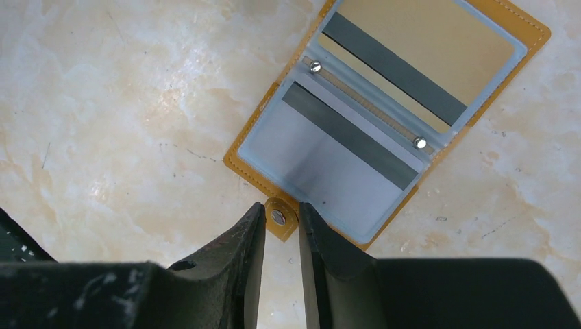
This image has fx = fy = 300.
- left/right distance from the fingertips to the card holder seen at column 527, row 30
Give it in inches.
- right 5.0 in
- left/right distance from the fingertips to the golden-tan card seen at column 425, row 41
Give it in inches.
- right 2.9 in
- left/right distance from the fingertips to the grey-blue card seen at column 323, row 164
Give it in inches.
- right 0.9 in
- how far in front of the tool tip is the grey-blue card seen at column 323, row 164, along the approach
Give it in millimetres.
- 30 mm
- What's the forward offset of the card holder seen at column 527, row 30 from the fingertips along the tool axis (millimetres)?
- 71 mm
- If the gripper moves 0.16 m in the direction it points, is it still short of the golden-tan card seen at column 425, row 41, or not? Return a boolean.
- false
